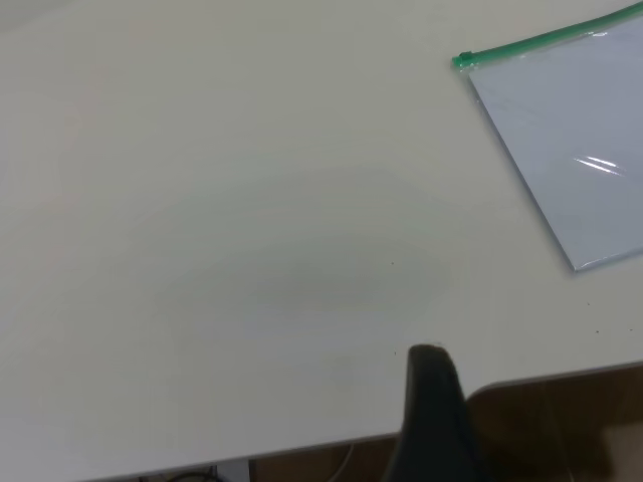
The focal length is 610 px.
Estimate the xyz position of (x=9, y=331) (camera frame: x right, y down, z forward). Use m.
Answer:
(-0.250, 0.066, 0.487)

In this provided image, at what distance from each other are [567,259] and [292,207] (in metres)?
0.227

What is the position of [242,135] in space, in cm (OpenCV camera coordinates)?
(-7.8, -10.3, 56.0)

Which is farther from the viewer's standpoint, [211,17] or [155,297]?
[211,17]

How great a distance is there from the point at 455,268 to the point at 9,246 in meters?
0.370

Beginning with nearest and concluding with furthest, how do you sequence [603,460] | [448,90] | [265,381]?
[265,381], [448,90], [603,460]

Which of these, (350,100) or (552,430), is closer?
(350,100)

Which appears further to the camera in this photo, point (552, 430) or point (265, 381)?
point (552, 430)

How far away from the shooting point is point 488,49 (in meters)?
0.588

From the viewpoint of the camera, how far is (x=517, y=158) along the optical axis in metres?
0.536

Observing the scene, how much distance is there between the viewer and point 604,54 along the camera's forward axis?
1.898ft

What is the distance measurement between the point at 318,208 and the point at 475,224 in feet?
0.431

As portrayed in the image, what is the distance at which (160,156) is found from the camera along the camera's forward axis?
1.815 feet

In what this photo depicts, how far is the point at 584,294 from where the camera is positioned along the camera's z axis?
0.481 m

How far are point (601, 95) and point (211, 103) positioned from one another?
35.5 centimetres

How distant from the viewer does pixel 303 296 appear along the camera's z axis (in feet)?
1.605

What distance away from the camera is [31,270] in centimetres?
50.9

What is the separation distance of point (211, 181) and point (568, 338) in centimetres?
31.9

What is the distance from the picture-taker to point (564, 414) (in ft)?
3.774

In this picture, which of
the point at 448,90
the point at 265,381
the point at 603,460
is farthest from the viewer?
the point at 603,460

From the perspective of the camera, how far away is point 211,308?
488 mm

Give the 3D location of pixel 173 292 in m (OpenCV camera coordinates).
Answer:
(-0.125, 0.036, 0.496)

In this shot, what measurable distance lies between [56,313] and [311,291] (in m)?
0.203
